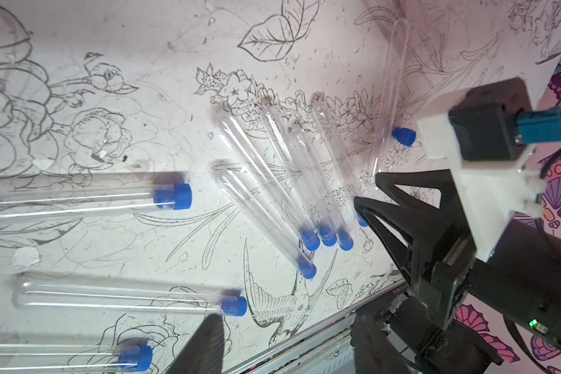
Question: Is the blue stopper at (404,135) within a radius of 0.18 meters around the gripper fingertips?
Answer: No

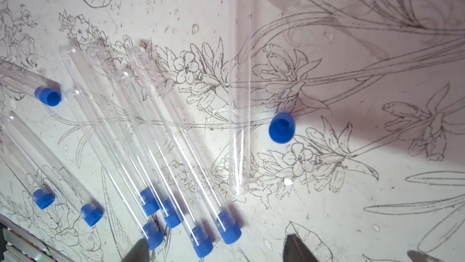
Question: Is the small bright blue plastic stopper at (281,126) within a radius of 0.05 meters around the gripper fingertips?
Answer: No

